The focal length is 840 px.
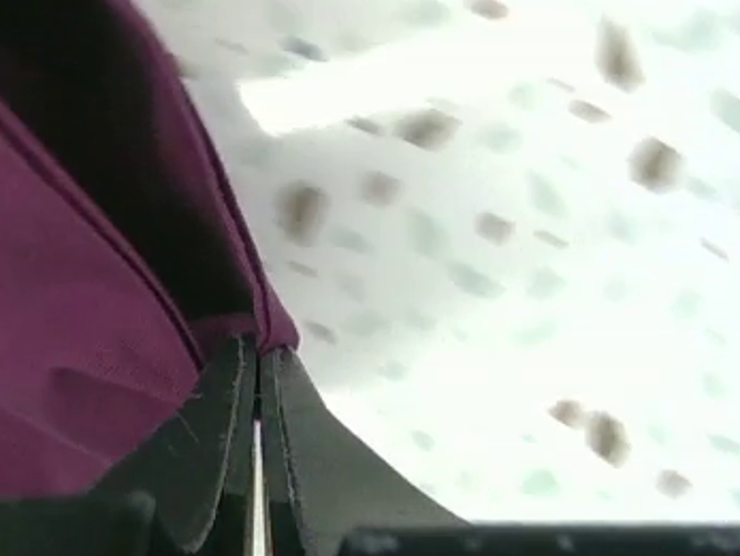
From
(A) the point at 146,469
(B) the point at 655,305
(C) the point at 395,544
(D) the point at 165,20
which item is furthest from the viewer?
(B) the point at 655,305

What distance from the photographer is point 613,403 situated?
1.165 feet

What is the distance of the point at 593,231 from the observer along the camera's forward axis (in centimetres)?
34.5

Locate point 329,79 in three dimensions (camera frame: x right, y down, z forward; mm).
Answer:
(-16, -77, 326)

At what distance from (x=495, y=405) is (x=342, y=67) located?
0.490 ft

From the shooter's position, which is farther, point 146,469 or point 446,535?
point 146,469

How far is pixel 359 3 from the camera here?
0.32 m

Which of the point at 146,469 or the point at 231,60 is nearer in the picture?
the point at 146,469

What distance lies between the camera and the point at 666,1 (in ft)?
1.10

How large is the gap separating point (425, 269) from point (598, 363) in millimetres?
80

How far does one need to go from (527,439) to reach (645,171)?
0.12 meters

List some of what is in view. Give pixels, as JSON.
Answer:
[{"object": "cloth", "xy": [254, 307]}]

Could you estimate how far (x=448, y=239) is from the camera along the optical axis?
1.114ft

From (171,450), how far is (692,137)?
0.30 metres

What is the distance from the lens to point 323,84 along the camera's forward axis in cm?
32.6

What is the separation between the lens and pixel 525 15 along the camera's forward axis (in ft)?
1.08

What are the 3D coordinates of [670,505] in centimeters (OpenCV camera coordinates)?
(12.3, 9.4, 36.4)

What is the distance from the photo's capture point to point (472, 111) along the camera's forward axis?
0.33 metres
